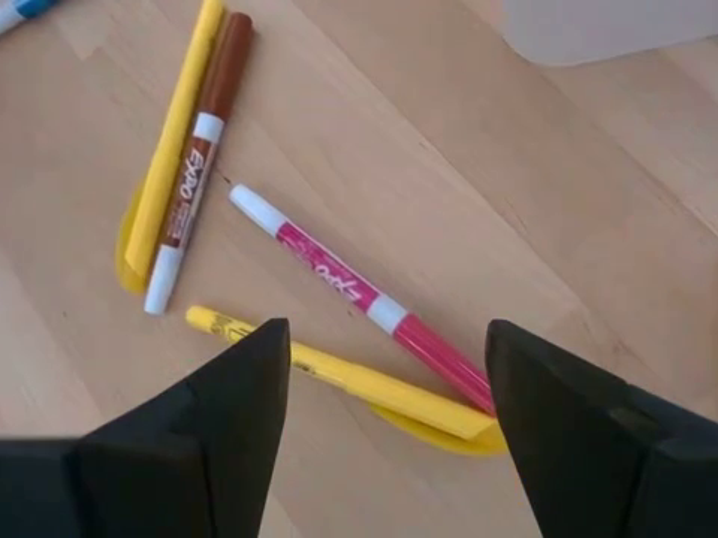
The range from the camera to point (100, 416) is 0.216 m.
The actual distance between point (100, 416) and point (353, 238) is close to 0.141 m.
Along the camera's viewing axis, point (21, 21) is 0.243 m out.
Point (473, 175) lies at a distance from point (479, 88) of about 0.035 m.
The range from the camera to point (347, 254) is 0.196 m.
